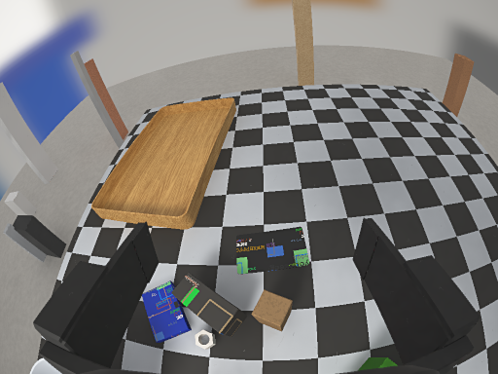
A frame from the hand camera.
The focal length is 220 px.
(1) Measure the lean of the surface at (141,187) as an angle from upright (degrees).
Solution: 90°
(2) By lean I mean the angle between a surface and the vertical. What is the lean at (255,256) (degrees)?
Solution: 90°
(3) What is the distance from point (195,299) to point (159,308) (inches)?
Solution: 3 in
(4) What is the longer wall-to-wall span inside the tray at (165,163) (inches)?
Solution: 13 in
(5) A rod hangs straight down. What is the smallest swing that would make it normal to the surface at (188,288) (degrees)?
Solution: 0°
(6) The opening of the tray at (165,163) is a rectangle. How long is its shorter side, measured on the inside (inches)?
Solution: 8 in
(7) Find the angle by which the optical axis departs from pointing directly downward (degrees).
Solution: 42°
